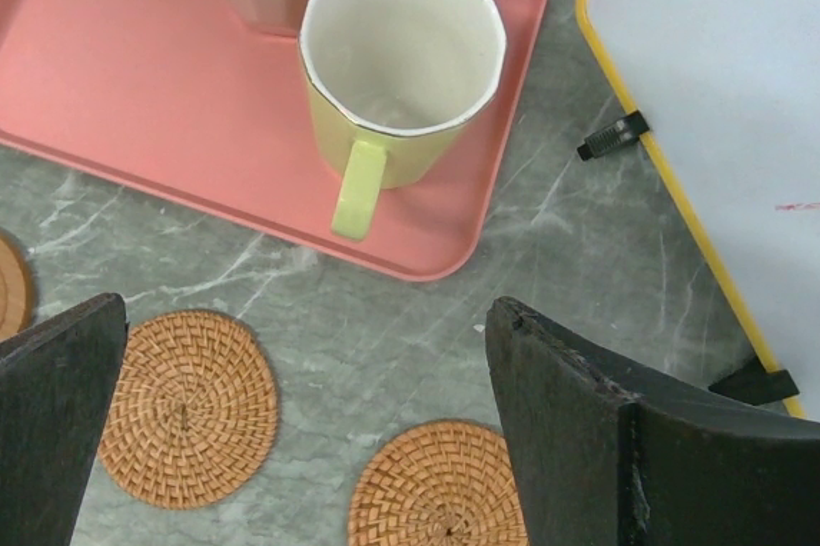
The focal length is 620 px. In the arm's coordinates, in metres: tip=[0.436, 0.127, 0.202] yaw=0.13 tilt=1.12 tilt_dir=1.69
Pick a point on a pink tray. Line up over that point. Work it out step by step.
Pink tray: at (118, 77)
Spot straight below the gripper: (313, 353)
Gap right in the image ≈ -0.115 m
Gap up in the image ≈ 0.157 m
Image right, in the arm's axes = (cos(yaw), sin(yaw)) = (cos(0.13), sin(0.13)) = (0.992, 0.130)
Image up, in the arm's axes = (-sin(yaw), cos(yaw)) = (-0.130, 0.992)
Move = gap right * image right + gap up * image up = -0.115 * (0.992, 0.130) + 0.157 * (-0.130, 0.992) = (-0.134, 0.141) m
New position = tip + move = (0.436, 0.127) + (-0.134, 0.141) = (0.302, 0.268) m
Length of the move = sqrt((-0.134)^2 + 0.141^2) = 0.195 m
Lined up before the move (within 0.02 m)? 0.195 >= 0.02, so no
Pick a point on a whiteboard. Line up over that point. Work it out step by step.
Whiteboard: at (753, 6)
Spot straight below the gripper: (313, 353)
Gap right in the image ≈ 0.206 m
Gap up in the image ≈ 0.155 m
Image right, in the arm's axes = (cos(yaw), sin(yaw)) = (cos(0.13), sin(0.13)) = (0.992, 0.130)
Image up, in the arm's axes = (-sin(yaw), cos(yaw)) = (-0.130, 0.992)
Move = gap right * image right + gap up * image up = 0.206 * (0.992, 0.130) + 0.155 * (-0.130, 0.992) = (0.184, 0.181) m
New position = tip + move = (0.436, 0.127) + (0.184, 0.181) = (0.620, 0.308) m
Length of the move = sqrt(0.184^2 + 0.181^2) = 0.258 m
Lined up before the move (within 0.02 m)? 0.258 >= 0.02, so no
